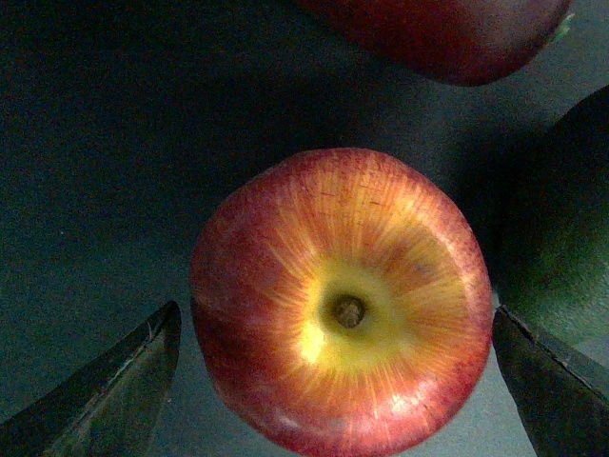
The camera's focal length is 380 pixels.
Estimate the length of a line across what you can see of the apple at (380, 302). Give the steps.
True size ≈ 6.7 cm
Endpoints: (192, 302), (490, 302)
Size in pixels = 490 - 192 = 298 px
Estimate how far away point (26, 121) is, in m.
0.13
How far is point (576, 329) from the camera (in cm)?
11.0
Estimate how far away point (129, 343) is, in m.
0.08
